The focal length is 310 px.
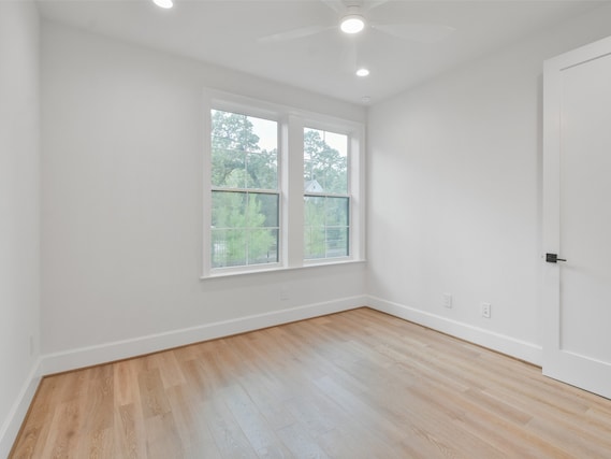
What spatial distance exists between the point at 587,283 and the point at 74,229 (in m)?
3.86

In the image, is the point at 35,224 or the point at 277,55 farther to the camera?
the point at 277,55

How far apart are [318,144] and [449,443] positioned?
3.24 m

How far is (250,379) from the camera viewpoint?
2298 millimetres

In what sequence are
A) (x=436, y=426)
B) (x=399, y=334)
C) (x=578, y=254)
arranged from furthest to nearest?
(x=399, y=334)
(x=578, y=254)
(x=436, y=426)

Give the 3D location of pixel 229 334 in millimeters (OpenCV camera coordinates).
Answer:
(-768, 1069, 3152)

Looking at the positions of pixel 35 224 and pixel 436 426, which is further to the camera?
pixel 35 224

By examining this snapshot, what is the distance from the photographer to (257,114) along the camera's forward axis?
3.41m

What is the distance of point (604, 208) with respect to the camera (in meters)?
1.98

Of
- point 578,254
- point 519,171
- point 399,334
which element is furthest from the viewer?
point 399,334

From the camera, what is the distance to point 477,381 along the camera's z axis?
2210mm

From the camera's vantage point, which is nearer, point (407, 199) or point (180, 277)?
point (180, 277)

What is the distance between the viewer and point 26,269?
2.06 m

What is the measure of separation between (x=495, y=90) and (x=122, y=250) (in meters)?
3.59

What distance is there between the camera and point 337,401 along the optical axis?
2.00 meters

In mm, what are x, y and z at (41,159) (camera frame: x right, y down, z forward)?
(-1985, -527, 2402)

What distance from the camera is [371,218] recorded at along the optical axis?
4100 millimetres

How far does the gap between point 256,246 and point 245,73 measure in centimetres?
183

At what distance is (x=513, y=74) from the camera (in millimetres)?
2572

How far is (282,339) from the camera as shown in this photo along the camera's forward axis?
10.0 ft

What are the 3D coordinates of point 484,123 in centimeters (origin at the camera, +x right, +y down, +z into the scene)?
(169, -100, 280)

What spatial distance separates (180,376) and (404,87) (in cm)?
362

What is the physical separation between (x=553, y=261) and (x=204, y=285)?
9.78ft
